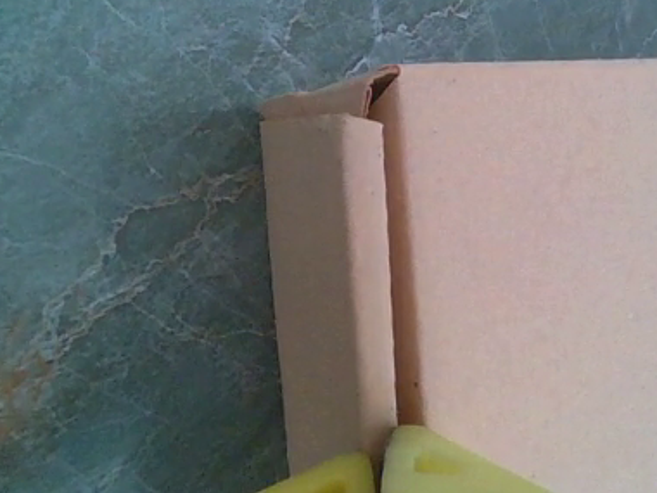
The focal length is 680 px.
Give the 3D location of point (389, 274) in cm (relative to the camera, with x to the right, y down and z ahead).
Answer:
(0.9, 0.4, 9.8)

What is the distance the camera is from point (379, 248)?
3.78 inches

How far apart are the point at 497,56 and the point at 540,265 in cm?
7.7

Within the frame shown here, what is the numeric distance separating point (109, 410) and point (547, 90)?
87 mm

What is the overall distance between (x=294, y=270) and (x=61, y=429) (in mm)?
42

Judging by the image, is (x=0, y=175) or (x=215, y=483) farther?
(x=215, y=483)

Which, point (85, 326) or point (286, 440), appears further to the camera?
point (286, 440)

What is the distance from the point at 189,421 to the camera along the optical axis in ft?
0.386

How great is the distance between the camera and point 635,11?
0.218 metres

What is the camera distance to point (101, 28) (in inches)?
4.01

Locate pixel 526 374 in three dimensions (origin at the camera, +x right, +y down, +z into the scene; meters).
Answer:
(0.033, 0.021, 0.111)

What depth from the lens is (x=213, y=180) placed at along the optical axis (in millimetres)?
117

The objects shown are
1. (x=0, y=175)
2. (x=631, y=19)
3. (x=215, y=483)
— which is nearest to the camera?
(x=0, y=175)

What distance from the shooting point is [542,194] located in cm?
11.0

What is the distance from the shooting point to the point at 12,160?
0.313ft

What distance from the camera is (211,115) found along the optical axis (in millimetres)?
115
